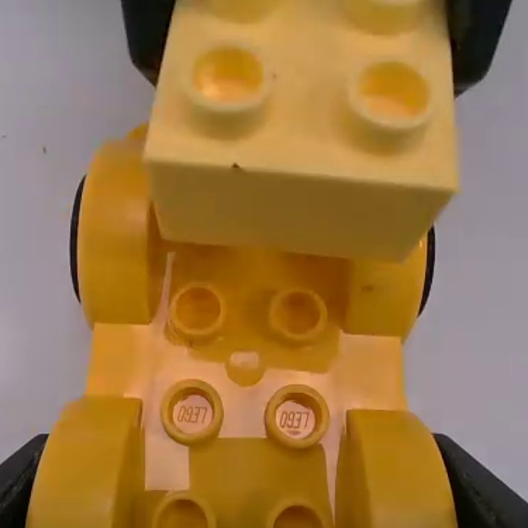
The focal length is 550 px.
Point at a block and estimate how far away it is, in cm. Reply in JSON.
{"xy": [303, 128], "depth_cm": 5.9}
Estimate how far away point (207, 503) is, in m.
0.080
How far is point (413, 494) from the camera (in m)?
0.072
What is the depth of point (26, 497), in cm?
7.7
